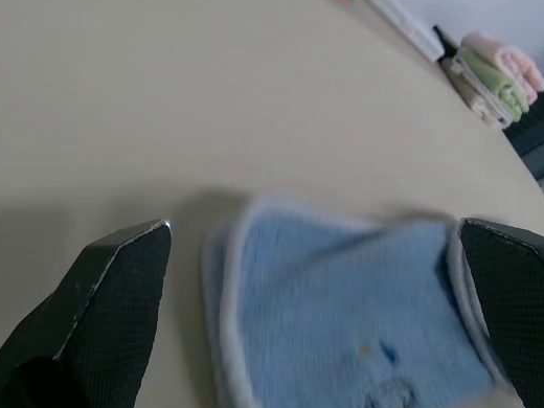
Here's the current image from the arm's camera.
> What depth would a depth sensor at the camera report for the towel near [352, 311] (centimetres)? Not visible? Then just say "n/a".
about 17.9 centimetres
